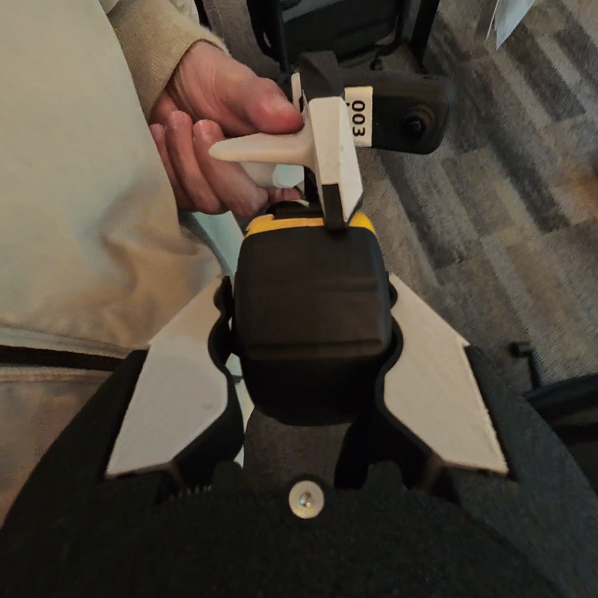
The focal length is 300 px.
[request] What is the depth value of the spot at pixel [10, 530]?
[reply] ~5.2cm
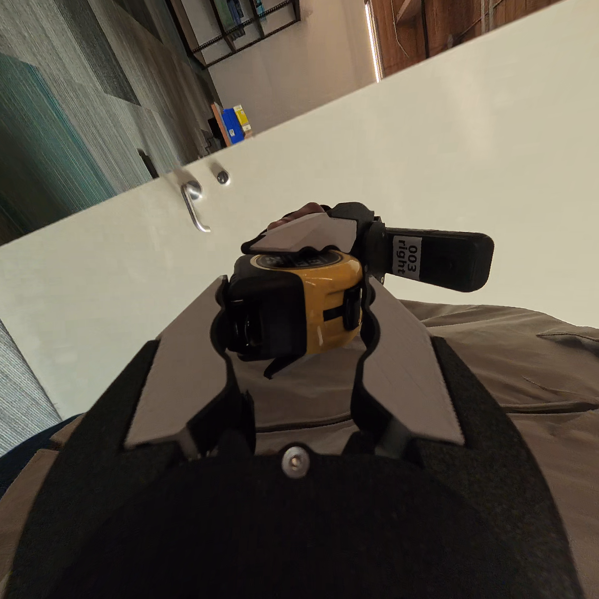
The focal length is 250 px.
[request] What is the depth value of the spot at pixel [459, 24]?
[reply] ~308.2cm
